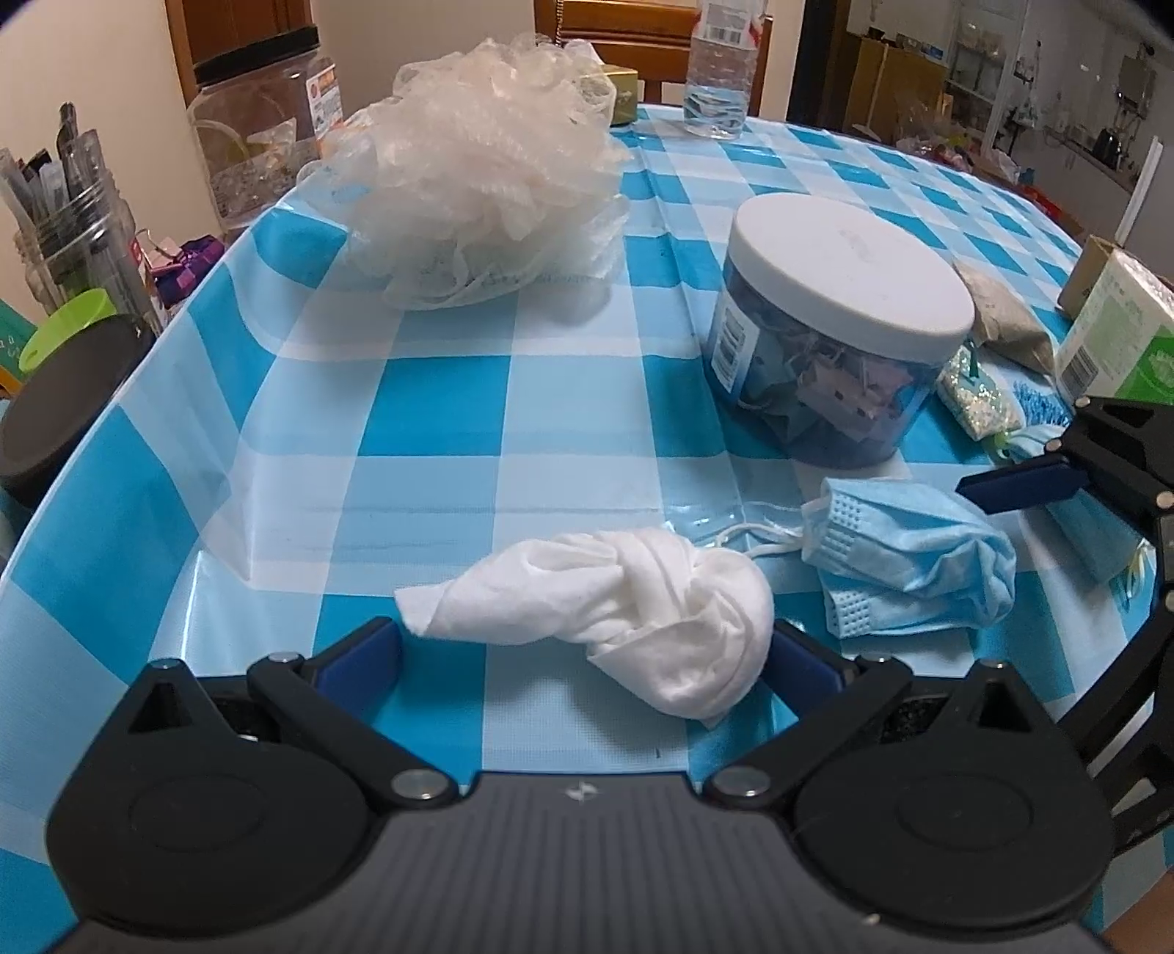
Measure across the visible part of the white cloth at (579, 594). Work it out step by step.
Actual size ≈ 7.1 cm
Opposite edges: (477, 562), (766, 652)
Apparent size = √((766 - 477)² + (652 - 562)²) = 303 px
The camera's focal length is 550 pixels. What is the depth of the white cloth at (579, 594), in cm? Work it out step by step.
Depth = focal length × actual size / apparent size = 550 × 7.1 / 303 = 12.9 cm
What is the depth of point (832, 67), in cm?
256.5
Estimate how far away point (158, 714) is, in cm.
6.6
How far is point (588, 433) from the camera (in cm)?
20.0
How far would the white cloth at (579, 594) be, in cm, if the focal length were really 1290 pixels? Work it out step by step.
Depth = focal length × actual size / apparent size = 1290 × 7.1 / 303 = 30.2 cm
